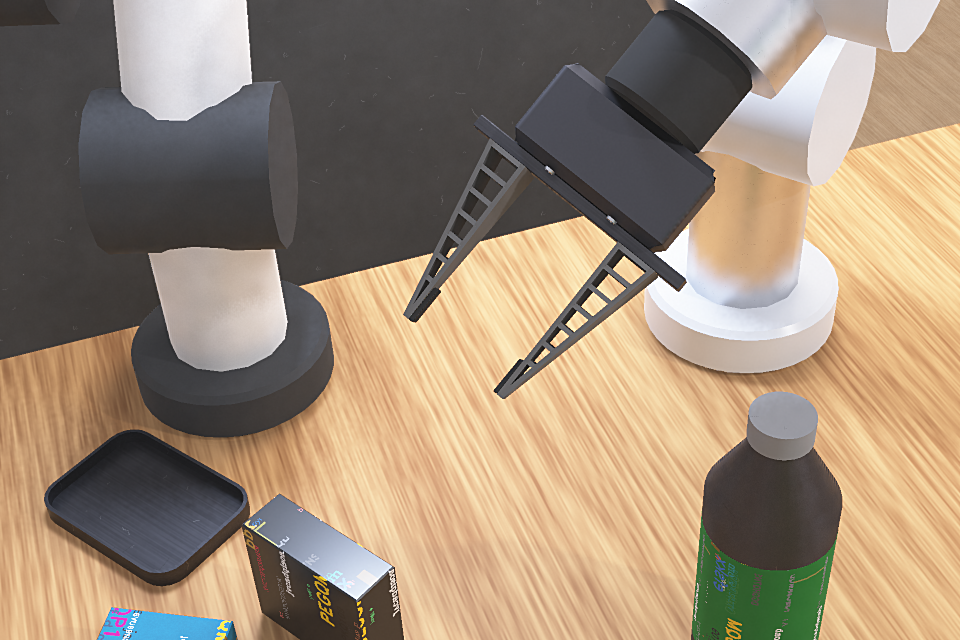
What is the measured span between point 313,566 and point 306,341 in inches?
8.53

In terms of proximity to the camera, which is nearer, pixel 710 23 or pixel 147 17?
pixel 710 23

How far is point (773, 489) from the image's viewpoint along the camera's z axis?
611 millimetres

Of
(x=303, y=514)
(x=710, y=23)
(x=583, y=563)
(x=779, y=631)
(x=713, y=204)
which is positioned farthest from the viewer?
(x=713, y=204)

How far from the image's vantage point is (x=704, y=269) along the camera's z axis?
34.03 inches

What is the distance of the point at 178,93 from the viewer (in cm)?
74.8

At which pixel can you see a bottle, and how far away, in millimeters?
[767, 530], 615 millimeters

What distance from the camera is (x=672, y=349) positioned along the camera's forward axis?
885 mm

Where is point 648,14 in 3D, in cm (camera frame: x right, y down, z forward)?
(16.5, -29.9, 135.6)

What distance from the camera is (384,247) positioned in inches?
55.97

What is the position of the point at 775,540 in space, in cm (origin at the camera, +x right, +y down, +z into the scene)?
(13.1, 9.8, 61.5)

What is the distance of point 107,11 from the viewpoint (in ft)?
3.842

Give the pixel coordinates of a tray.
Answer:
(148, 506)

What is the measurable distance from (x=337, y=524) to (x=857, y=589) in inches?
11.40

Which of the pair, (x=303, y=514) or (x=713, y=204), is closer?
(x=303, y=514)

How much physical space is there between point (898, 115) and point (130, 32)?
232.1 centimetres

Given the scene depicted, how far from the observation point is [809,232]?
982 millimetres

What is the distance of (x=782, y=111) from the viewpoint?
75.3 centimetres

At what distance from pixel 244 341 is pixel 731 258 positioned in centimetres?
30.0
